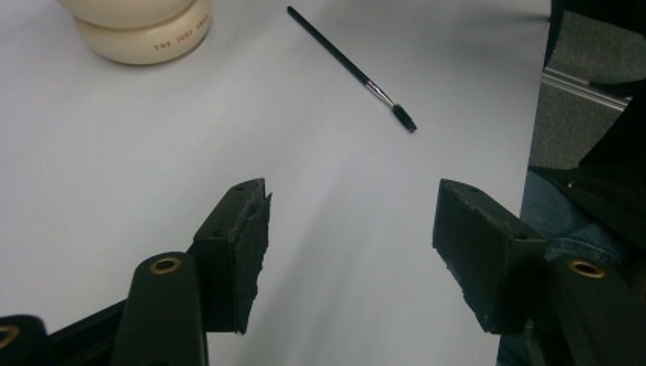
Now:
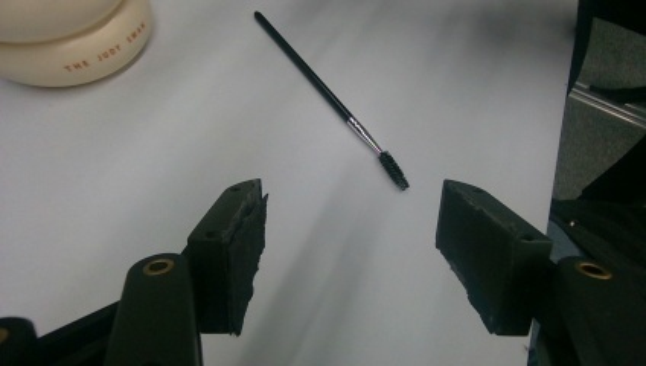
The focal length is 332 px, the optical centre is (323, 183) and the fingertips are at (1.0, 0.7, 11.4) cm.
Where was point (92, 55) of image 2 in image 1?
[172, 38]
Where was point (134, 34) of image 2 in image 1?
[201, 22]
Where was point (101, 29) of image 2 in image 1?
[180, 18]
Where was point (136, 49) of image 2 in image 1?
[200, 35]
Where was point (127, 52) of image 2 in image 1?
[194, 37]
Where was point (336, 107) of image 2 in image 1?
[355, 73]
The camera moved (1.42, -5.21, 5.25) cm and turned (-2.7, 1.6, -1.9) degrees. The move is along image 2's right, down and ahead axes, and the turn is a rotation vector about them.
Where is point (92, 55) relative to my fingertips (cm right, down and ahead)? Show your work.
In image 1: (172, 38)
Lens distortion: small
Without the rotation = (172, 38) rotated by (2.7, -1.6, 1.9) degrees = (162, 12)
Shift in x = 162 - 92 = 70 px
Pixels from centre = 162 - 323 = -161 px
Depth = (focal length × move right - pixels from centre × move ahead) / shift = (332 × 1.42 - (-161) × 5.25) / 70 = (471.44 - (-845.25)) / 70 = 1316.69 / 70 = 18.8 cm
Right of the camera ≈ -13.2 cm
Down from the camera ≈ -7.4 cm
From the fingertips = (right, down, depth) - fingertips = (-13.2, -7.4, 18.8) - (1.0, 0.7, 11.4) = (-14.2, -8.1, 7.4) cm
Between the fingers? no
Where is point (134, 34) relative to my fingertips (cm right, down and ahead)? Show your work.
In image 1: (201, 22)
Lens distortion: small
Without the rotation = (201, 22) rotated by (2.7, -1.6, 1.9) degrees = (193, -4)
Shift in x = 193 - 134 = 59 px
Pixels from centre = 193 - 323 = -130 px
Depth = (focal length × move right - pixels from centre × move ahead) / shift = (332 × 1.42 - (-130) × 5.25) / 59 = (471.44 - (-682.5)) / 59 = 1153.94 / 59 = 19.6 cm
Right of the camera ≈ -11.3 cm
Down from the camera ≈ -8.9 cm
From the fingertips = (right, down, depth) - fingertips = (-11.3, -8.9, 19.6) - (1.0, 0.7, 11.4) = (-12.3, -9.6, 8.2) cm
Between the fingers? no
